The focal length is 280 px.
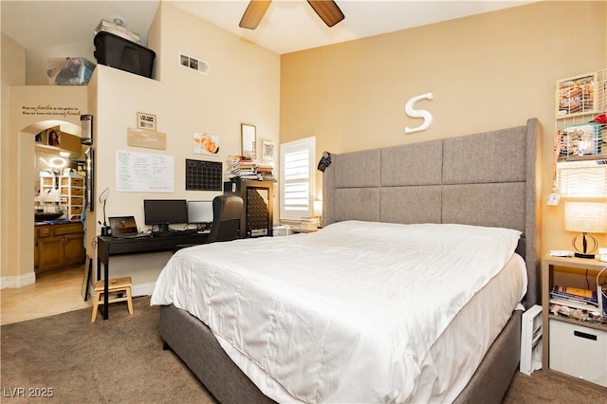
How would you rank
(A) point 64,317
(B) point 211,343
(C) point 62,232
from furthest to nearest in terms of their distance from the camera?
(C) point 62,232 → (A) point 64,317 → (B) point 211,343

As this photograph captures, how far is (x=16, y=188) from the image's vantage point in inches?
151

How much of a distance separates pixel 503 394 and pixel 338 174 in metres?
2.58

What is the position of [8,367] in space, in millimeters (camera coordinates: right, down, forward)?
(-1999, 1120, 1927)

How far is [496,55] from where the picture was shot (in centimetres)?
258

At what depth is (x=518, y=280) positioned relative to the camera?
6.55ft

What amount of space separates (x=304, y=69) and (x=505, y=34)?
2.52m

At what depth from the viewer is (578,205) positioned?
6.59ft

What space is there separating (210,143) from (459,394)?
3682 mm

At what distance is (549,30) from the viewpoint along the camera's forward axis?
7.61 feet

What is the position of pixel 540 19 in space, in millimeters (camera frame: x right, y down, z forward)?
(1966, -1517, 2365)

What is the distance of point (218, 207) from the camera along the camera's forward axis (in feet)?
8.18

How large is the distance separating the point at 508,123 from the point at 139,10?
4.24 metres

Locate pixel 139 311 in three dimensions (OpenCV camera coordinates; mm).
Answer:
(-1685, 1128, 2932)

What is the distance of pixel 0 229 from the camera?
3729 millimetres

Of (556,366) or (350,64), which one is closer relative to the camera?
(556,366)

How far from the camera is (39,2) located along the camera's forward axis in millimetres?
3188

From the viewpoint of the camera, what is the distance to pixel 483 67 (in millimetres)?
2650

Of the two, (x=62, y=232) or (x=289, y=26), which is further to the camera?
(x=62, y=232)

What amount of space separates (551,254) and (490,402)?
1.29 m

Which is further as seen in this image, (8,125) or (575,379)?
(8,125)

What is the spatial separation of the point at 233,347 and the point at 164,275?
0.93m

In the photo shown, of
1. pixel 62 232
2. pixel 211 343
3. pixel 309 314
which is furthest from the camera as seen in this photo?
pixel 62 232
